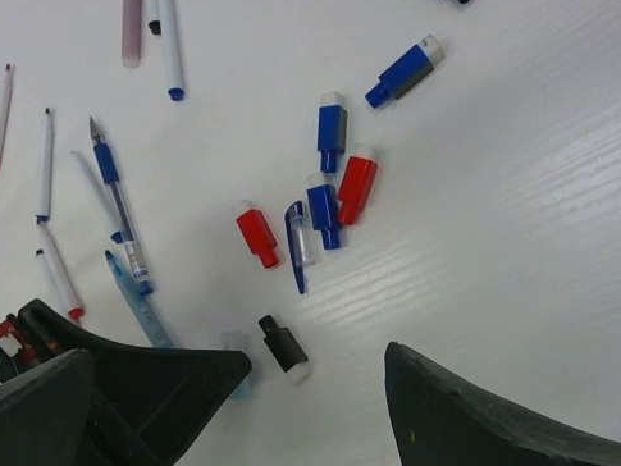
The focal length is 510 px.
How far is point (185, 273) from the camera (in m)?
0.327
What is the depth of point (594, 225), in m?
0.212
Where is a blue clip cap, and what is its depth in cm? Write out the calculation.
Location: (322, 196)
Edge pixels: (319, 175), (329, 248)
Size in pixels = sqrt((329 - 319)^2 + (248 - 175)^2) = 74 px
True size: about 3.9 cm
Depth = focal length * true size / size in pixels = 510 * 3.9 / 74 = 26.9 cm
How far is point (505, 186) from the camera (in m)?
0.230
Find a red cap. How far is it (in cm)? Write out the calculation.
Location: (256, 231)
Edge pixels: (245, 210), (274, 266)
Size in pixels = sqrt((274 - 245)^2 + (266 - 210)^2) = 63 px
True size: about 3.6 cm
Depth = focal length * true size / size in pixels = 510 * 3.6 / 63 = 29.1 cm
